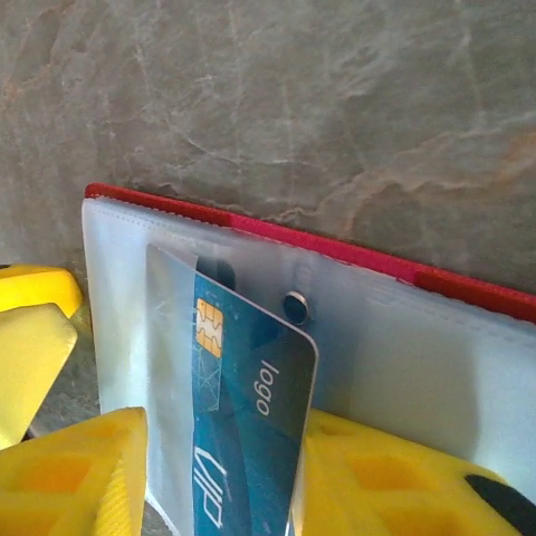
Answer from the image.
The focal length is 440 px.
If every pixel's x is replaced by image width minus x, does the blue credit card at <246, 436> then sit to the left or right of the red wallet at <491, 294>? right
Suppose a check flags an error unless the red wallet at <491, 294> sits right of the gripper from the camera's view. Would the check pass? yes
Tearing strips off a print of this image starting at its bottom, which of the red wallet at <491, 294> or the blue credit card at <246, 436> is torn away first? the blue credit card
